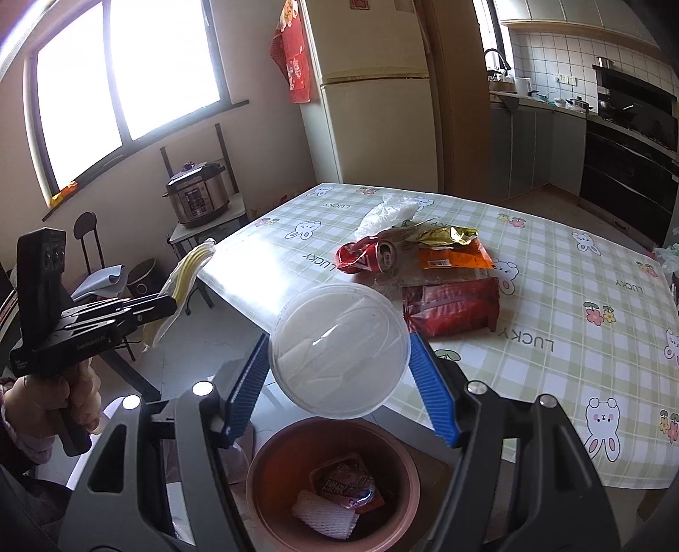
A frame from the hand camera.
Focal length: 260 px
Q1. How much more depth does the surface at 188,335 have than the surface at 520,372 (inches)?
A1. ~34.2in

Q2. Under 50in from the camera, the surface at 208,208?
A2. Yep

Q3. Find the distance between the surface at 194,366 and the camera. I need it in inches.
A3. ~38.0in

Q4. In this image, which is closer: the surface at 438,116 or the surface at 294,293?
A4. The surface at 294,293

Q5. At what distance from the camera does the surface at 150,123 appear (inches)?
A5. ~41.2in

Q6. Give me the direct distance from the surface at 294,293 to the surface at 150,123. I need it in inches.
A6. ~58.8in

Q7. What distance separates the surface at 188,335 from the surface at 520,372 (inches)?
A7. ~52.5in

